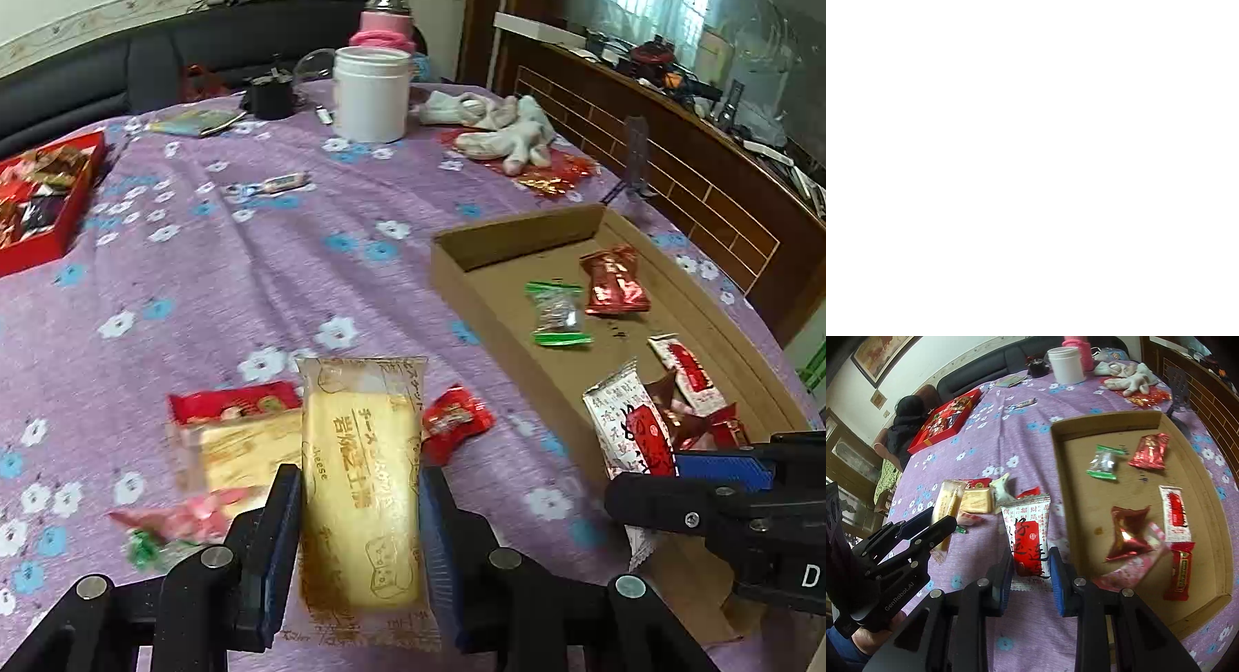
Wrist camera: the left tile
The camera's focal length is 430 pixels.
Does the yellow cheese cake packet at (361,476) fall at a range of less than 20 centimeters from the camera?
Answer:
Yes.
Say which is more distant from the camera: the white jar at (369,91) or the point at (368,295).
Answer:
The white jar at (369,91).
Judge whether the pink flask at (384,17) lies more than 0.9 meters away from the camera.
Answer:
No.
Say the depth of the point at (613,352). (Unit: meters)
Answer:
0.282 meters.
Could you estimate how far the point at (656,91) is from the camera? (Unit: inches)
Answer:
32.1 inches.
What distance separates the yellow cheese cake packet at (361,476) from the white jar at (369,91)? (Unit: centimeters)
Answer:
42.2 centimeters.
